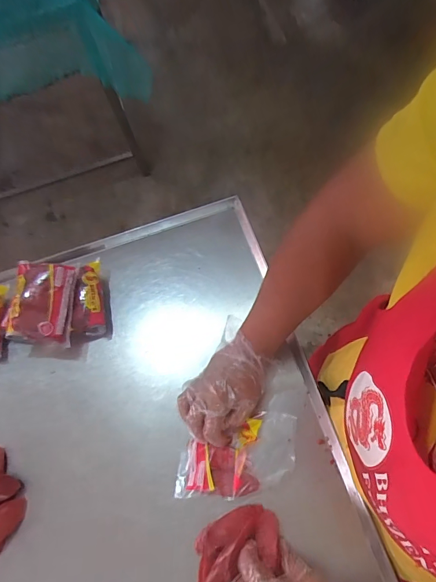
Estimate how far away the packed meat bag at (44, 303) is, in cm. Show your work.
Edge pixels: (40, 263), (40, 344)
True size ≈ 14.1 cm
Size in the image = 344 − 263 = 81 px
Focal length ≈ 370 px
Distance = focal length × true size ÷ size in the image = 370 × 14.1 ÷ 81 = 64.4 cm
